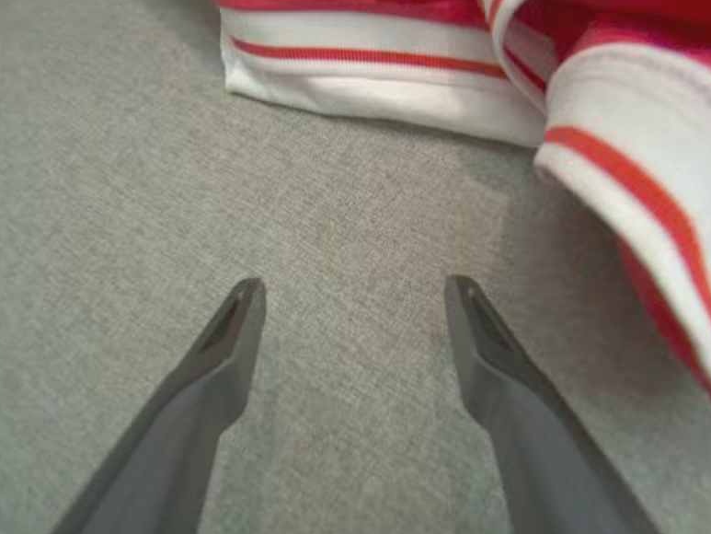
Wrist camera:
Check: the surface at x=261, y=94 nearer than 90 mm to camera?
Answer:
no
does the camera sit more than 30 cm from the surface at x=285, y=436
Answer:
no
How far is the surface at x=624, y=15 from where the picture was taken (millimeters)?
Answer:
roughly 86 mm
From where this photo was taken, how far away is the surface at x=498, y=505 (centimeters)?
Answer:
roughly 10.3 cm
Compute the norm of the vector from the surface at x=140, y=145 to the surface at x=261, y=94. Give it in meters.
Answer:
roughly 0.045 m
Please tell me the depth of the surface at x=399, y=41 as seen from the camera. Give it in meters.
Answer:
roughly 0.130 m
